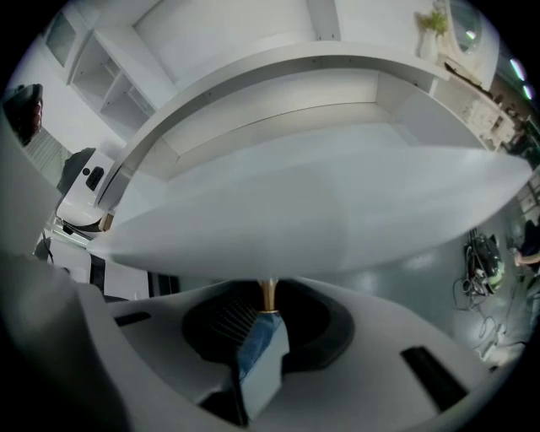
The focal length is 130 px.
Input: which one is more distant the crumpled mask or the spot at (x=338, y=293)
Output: There isn't a crumpled mask in this view.
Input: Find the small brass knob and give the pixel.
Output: (x=267, y=294)
